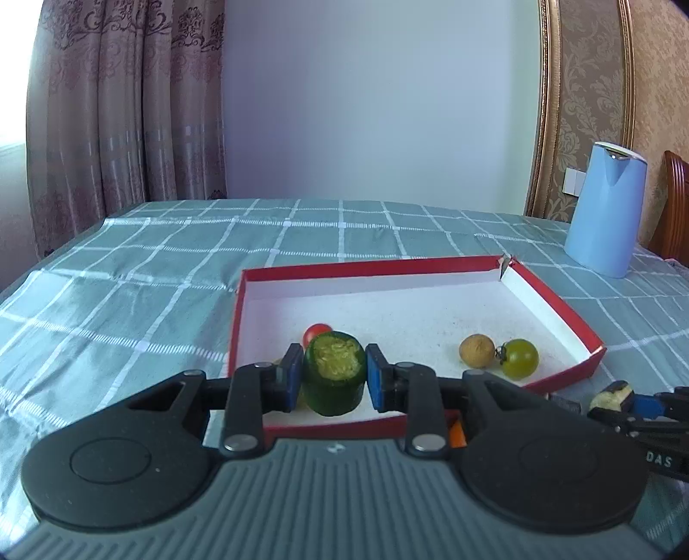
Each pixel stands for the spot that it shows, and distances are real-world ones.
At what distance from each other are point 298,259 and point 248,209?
0.26 metres

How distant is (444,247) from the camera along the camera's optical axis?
485 mm

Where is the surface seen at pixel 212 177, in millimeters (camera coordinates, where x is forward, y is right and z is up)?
(1298, -544, 420)

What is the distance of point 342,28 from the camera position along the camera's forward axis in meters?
0.94

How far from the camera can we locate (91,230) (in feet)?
1.67

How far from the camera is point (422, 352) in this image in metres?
0.27

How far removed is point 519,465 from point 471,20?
1.29 m

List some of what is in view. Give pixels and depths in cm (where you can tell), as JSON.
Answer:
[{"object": "brown longan", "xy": [476, 350], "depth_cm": 24.0}, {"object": "green tomato", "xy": [519, 359], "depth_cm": 22.1}, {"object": "red cherry tomato", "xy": [315, 333]}, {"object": "red tray", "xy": [555, 302], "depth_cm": 29.1}, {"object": "tabletop", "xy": [128, 284], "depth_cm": 33.7}]

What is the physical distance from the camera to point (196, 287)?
344 mm

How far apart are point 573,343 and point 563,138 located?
3.045 feet

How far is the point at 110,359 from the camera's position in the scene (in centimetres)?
22.8

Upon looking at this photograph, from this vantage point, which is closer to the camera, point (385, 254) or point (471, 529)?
point (471, 529)

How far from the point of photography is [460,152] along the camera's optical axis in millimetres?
1047

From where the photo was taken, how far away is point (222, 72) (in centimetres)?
111.6

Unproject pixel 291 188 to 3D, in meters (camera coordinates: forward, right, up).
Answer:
(1.287, -0.181, 0.350)

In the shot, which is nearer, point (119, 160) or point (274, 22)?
point (119, 160)

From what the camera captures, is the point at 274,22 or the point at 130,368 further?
the point at 274,22

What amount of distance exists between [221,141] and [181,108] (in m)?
0.26
